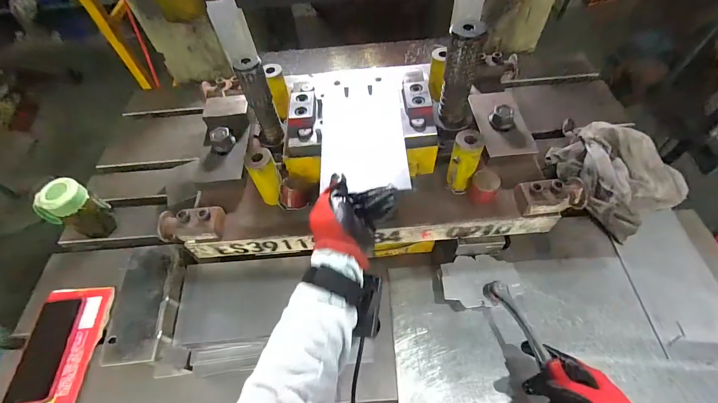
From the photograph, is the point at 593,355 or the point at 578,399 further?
the point at 593,355

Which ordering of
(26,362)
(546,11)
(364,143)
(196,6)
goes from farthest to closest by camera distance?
1. (546,11)
2. (26,362)
3. (364,143)
4. (196,6)

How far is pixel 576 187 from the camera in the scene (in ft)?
1.619

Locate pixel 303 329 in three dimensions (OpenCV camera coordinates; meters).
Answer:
(-0.053, 0.123, 0.322)

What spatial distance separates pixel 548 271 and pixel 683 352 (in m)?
0.206

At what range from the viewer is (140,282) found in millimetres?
487

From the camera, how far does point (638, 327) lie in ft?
1.750

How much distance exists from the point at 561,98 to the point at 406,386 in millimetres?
780

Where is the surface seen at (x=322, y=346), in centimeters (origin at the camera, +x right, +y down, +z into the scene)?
(-3.4, 13.6, 31.7)

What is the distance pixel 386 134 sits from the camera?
1.652 ft

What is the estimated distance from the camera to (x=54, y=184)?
1.996 feet

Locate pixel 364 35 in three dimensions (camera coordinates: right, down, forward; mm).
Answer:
(31, -996, 2011)

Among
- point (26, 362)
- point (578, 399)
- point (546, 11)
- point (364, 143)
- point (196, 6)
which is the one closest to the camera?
point (196, 6)

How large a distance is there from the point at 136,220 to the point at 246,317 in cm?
39.5

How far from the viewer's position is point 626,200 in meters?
0.613

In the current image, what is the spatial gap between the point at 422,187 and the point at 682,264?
0.481m

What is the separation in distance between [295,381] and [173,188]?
0.556 meters

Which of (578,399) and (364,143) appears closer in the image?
(578,399)

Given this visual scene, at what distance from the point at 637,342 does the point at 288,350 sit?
544 mm

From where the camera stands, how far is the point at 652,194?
647 millimetres

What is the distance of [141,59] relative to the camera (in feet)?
3.472

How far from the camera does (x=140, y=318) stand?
1.506 feet

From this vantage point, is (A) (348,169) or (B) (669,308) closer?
(A) (348,169)
